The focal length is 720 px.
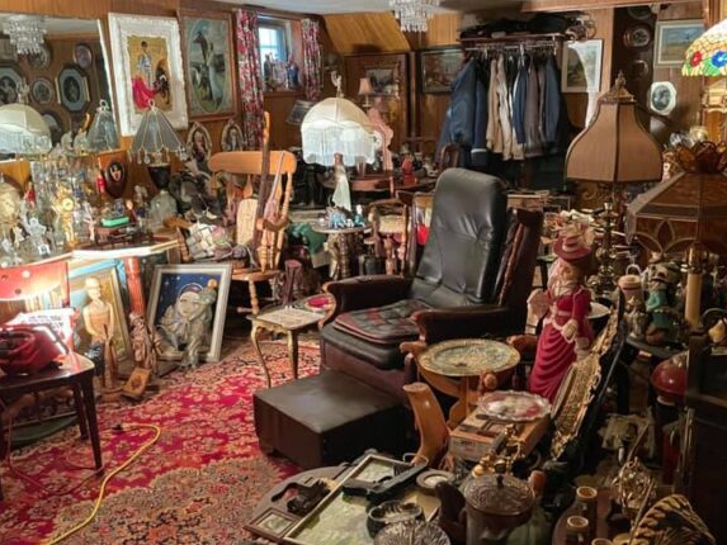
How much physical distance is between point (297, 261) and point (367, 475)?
3055 millimetres

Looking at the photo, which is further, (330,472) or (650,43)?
(650,43)

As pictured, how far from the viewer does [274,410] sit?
3.18 metres

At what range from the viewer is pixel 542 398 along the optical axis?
7.86 ft

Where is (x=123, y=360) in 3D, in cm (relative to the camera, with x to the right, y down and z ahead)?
(-150, 55, 461)

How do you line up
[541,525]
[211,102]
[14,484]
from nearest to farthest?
[541,525], [14,484], [211,102]

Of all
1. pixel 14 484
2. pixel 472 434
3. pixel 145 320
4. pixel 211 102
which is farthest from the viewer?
pixel 211 102

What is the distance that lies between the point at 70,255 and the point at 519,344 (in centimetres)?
268

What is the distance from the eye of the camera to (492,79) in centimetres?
650

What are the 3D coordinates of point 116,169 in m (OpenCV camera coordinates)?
(-1.61, -0.67, 4.83)

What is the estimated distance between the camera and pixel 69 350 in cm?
351

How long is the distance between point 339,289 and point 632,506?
7.49 ft

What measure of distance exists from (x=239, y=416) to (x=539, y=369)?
1.82 m

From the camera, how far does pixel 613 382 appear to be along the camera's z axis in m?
2.51

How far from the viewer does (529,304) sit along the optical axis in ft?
9.06

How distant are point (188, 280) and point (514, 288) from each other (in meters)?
2.30

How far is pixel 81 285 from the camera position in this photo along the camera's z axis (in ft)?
14.2

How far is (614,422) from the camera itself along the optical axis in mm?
2165

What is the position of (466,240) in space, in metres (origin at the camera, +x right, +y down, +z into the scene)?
(0.52, -0.16, 3.66)

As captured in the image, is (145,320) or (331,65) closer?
(145,320)

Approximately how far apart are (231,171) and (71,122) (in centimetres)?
116

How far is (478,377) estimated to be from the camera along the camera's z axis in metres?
2.72

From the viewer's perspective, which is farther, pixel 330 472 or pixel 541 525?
pixel 330 472
